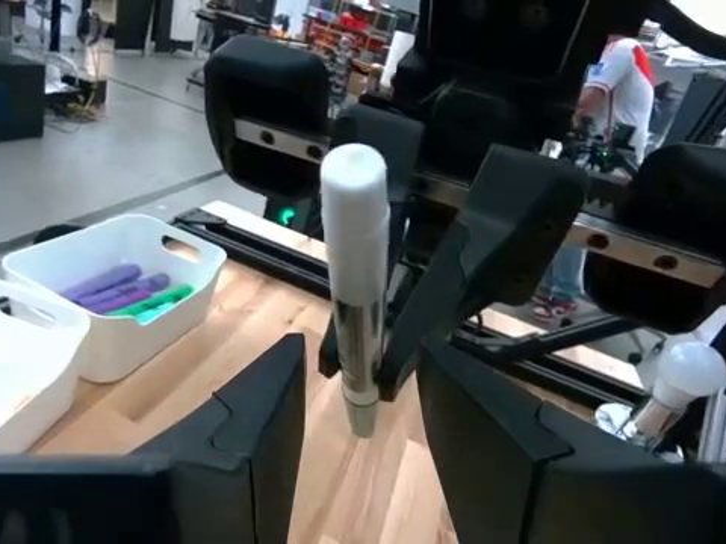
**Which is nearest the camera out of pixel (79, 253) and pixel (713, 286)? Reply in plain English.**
It looks like pixel (713, 286) is nearer.

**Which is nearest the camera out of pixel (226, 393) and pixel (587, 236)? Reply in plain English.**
It looks like pixel (226, 393) is nearer.

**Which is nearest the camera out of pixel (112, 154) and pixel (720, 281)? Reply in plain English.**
It looks like pixel (720, 281) is nearer.

